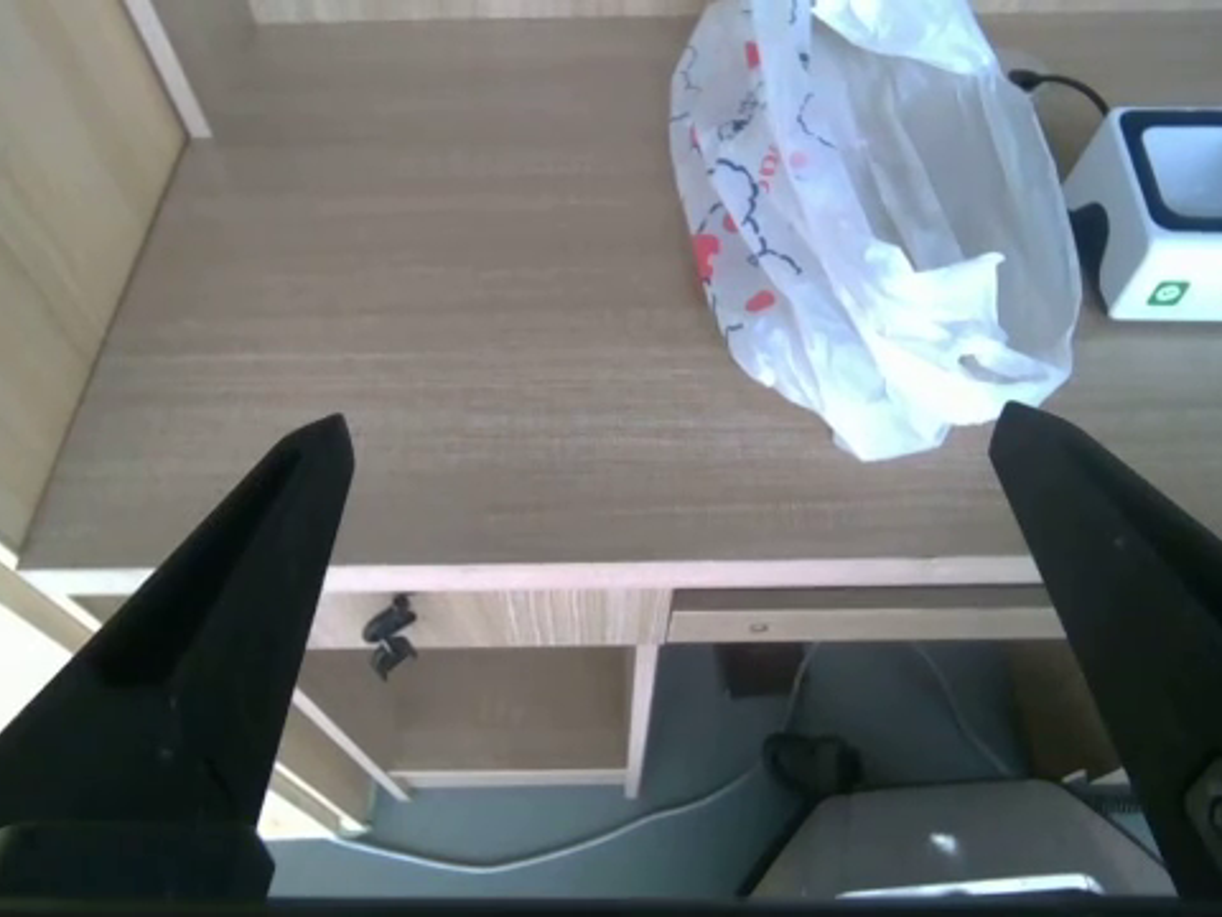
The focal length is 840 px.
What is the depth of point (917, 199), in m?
0.528
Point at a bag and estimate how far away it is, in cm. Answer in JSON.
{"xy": [961, 276], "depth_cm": 33.0}
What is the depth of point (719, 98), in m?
0.509
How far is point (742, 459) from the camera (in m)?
0.435
